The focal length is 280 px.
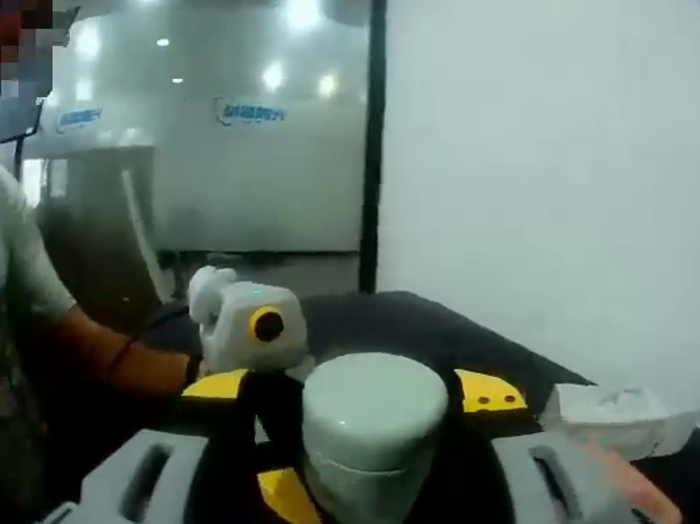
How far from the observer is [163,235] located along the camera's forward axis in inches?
29.16

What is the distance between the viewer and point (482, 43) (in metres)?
0.450

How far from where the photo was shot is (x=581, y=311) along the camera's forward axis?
33.9 centimetres

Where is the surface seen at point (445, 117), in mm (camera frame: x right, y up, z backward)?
(246, 369, -613)

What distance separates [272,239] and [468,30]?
2.802 ft

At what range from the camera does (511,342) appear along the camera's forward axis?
0.471 m

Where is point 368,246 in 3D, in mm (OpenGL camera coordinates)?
(64, 55, -972)

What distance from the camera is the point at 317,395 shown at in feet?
0.282

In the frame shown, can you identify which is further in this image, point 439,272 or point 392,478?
point 439,272

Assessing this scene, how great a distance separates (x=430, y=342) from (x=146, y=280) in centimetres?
86.0

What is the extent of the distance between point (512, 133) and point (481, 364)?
443 millimetres

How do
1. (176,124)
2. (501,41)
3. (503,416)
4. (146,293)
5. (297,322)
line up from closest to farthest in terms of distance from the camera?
(503,416) → (297,322) → (501,41) → (176,124) → (146,293)

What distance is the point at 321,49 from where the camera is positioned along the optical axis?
2.500 ft

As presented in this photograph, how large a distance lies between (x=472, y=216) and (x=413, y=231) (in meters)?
0.226

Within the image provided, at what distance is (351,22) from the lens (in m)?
0.770

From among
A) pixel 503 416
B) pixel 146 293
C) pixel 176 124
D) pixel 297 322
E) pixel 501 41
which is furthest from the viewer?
pixel 146 293

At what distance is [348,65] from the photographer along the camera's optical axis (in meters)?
0.814

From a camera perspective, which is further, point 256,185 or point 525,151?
point 256,185

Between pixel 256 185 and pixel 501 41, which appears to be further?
pixel 256 185

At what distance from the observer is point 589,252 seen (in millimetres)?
327

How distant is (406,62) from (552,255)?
0.745 meters

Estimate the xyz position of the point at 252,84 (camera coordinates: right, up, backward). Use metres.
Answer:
(-0.316, 0.563, -0.718)

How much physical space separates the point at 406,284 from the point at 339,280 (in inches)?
10.62
